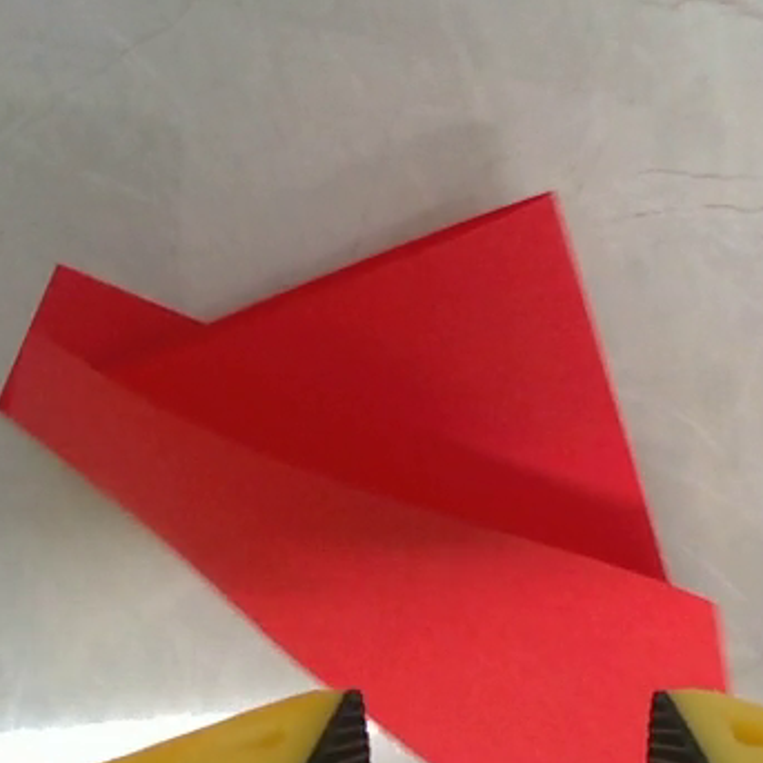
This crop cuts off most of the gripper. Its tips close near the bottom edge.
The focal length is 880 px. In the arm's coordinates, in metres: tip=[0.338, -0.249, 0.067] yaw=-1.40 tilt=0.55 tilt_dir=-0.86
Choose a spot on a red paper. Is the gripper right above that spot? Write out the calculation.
Red paper: pixel (385, 454)
Spot straight below the gripper: (379, 604)
Offset right in the picture ≈ 0.001 m
Offset up in the picture ≈ 0.022 m
Picture right, in the arm's axes = (cos(yaw), sin(yaw)) = (cos(-1.40), sin(-1.40)) = (0.170, -0.985)
Picture up, in the arm's axes = (-sin(yaw), cos(yaw)) = (0.985, 0.170)
Move = offset right × picture right + offset up × picture up = 0.001 × (0.170, -0.985) + 0.022 × (0.985, 0.170) = (0.022, 0.003) m
New position = tip + move = (0.338, -0.249) + (0.022, 0.003) = (0.360, -0.246) m
Length of the move = √(0.022² + 0.003²) = 0.022 m
Lined up (within 0.02 m)? 0.022 ≥ 0.02, so no
